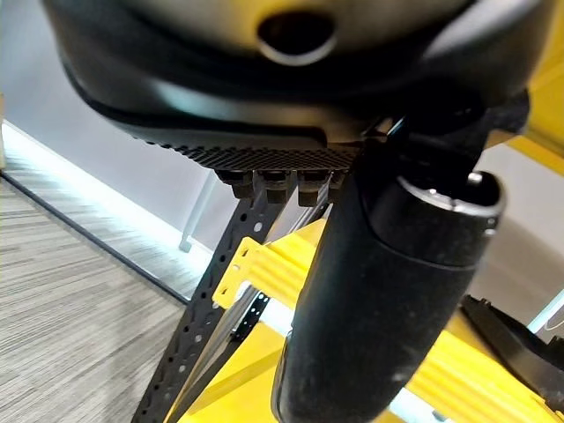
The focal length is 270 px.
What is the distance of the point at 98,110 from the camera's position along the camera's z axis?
5.7 cm

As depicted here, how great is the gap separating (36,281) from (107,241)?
0.937 feet

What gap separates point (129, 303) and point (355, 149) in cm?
96.2

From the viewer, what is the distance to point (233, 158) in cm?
7.9

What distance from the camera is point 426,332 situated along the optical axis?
69 millimetres

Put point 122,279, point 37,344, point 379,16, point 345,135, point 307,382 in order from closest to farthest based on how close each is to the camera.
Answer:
point 379,16
point 345,135
point 307,382
point 37,344
point 122,279

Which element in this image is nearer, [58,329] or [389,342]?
[389,342]

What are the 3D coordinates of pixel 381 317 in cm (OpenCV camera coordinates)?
(2.3, 2.4, 6.8)

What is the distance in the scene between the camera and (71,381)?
59.1cm

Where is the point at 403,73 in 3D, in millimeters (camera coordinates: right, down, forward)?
(21, -28, 49)

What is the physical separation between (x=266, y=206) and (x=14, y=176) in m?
1.302

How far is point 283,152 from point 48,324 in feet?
2.907

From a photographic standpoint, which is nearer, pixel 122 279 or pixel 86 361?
pixel 86 361

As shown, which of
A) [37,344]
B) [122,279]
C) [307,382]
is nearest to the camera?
[307,382]

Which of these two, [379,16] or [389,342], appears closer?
[379,16]

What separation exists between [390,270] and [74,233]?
120.7 centimetres

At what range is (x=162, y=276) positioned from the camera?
99.8 cm

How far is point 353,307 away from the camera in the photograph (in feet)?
0.229

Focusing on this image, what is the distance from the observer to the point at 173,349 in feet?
1.355

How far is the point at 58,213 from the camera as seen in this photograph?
1.003 metres

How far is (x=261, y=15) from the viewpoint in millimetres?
41

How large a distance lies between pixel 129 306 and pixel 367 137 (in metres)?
0.962

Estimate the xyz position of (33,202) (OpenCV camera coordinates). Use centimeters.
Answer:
(-96.4, -8.7, 98.4)
